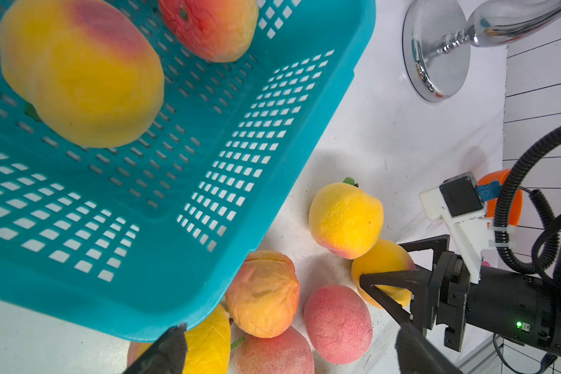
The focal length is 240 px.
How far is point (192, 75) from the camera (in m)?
0.214
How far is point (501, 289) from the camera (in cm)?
21.5
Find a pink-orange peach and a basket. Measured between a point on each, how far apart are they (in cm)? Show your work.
Pink-orange peach: pixel (208, 13), depth ≈ 15.8 cm
Basket: pixel (111, 238), depth ≈ 15.2 cm
Difference across the image ≈ 15.1 cm
Depth difference = 15.8 - 15.2 = 0.6 cm
Distance = sqrt(difference across the image^2 + depth difference^2) = sqrt(15.1^2 + 0.6^2) = 15.1 cm
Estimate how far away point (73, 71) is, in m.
0.122
